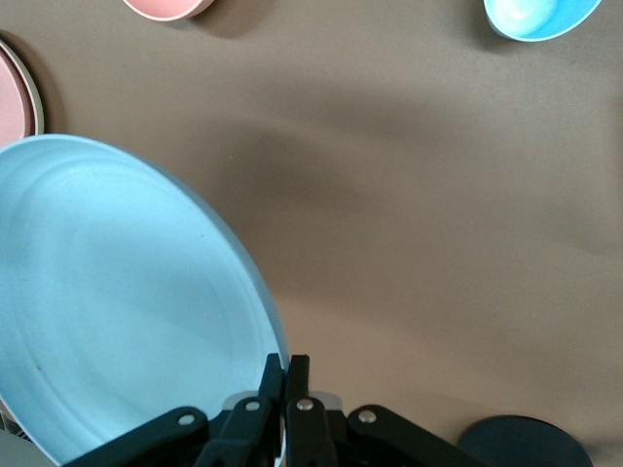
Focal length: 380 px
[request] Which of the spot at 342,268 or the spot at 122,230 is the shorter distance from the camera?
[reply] spot at 122,230
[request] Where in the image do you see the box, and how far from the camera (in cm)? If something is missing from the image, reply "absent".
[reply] absent
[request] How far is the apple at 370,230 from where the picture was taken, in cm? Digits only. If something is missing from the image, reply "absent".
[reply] absent
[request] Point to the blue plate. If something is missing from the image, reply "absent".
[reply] 117,303
